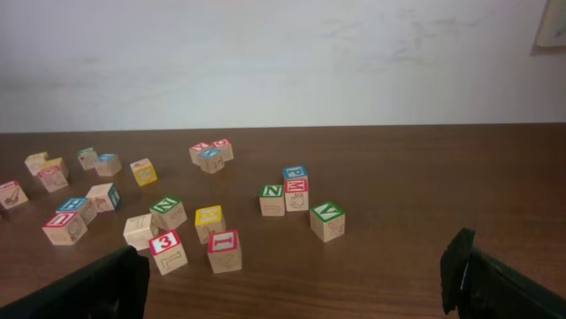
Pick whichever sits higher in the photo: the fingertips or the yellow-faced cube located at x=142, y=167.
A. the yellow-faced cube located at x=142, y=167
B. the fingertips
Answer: A.
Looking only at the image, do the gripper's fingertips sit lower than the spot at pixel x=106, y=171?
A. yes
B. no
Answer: A.
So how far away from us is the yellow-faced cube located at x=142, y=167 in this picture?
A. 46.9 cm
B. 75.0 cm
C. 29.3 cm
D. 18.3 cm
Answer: A.
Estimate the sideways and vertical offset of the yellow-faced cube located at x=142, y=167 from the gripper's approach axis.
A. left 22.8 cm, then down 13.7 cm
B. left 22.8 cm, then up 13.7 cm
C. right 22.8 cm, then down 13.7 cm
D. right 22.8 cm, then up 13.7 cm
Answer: A.
